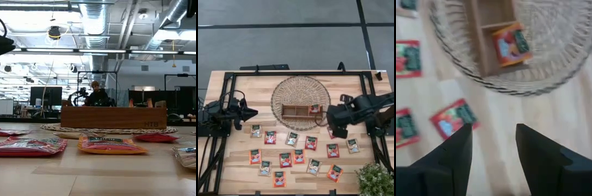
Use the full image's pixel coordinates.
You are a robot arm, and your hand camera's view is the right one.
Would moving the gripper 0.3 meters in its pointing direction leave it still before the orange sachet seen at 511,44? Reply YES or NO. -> NO
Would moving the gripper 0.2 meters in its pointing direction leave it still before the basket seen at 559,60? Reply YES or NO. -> YES
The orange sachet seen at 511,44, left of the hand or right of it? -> Right
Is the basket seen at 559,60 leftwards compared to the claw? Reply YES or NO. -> NO
